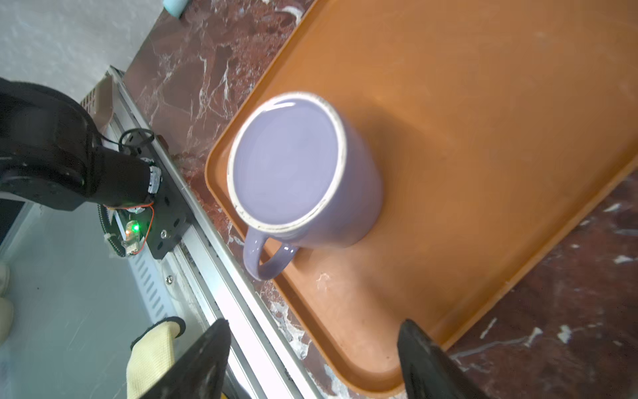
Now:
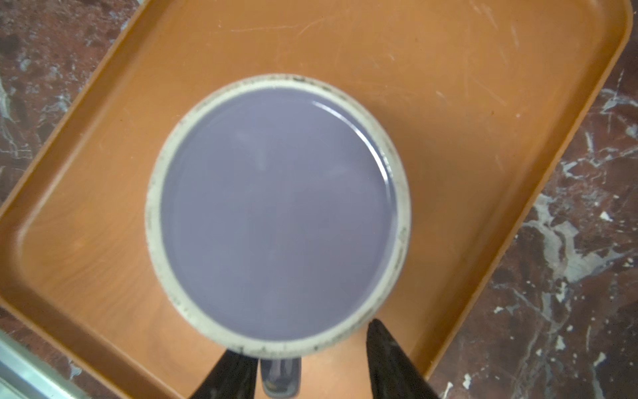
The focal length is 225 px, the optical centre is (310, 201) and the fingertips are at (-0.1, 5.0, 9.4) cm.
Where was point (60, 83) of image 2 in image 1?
[251, 77]
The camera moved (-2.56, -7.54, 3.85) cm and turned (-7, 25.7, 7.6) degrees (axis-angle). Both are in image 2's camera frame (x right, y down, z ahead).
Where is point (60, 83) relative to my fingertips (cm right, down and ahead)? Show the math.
Match in image 1: (251, 77)
Lens distortion: small, but non-square pixels can throw off triangulation
Depth by eye ≈ 15.6 cm
Right of the camera ≈ -17.4 cm
Down from the camera ≈ -7.7 cm
Offset = (right, down, depth) - fingertips = (-17.4, -7.7, 15.6) - (-0.1, 5.0, 9.4) = (-17.3, -12.7, 6.2) cm
Would the fingertips close on that exact spot? no
